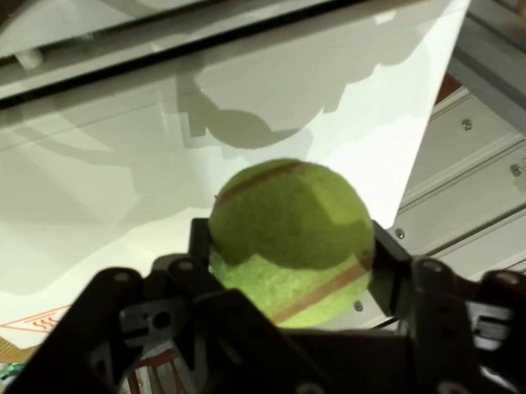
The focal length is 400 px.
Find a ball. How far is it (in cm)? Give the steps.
Position in the image: (290, 223)
Edges: (223, 187), (364, 291)
Span in pixels = sqrt((364 - 223)^2 + (291 - 187)^2) = 175 px
True span: about 6.0 cm
Distance = focal length * true span / span in pixels = 400 * 6.0 / 175 = 13.7 cm
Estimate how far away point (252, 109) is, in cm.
21.2
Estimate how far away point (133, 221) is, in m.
0.254
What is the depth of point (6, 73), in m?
0.174
